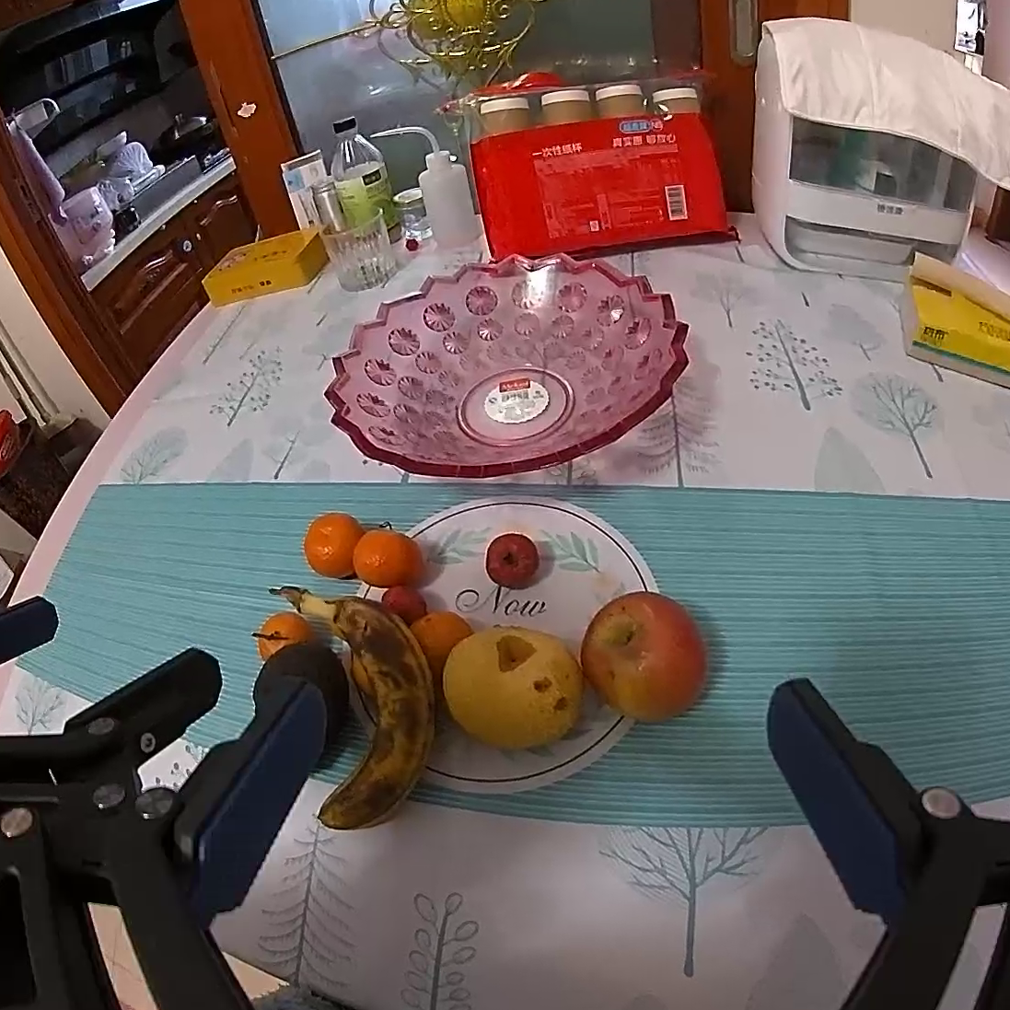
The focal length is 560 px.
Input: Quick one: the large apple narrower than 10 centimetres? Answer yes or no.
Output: yes
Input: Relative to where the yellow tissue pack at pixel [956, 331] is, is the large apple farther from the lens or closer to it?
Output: closer
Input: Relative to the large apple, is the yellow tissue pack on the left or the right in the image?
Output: right
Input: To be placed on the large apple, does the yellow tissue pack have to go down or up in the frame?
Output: down
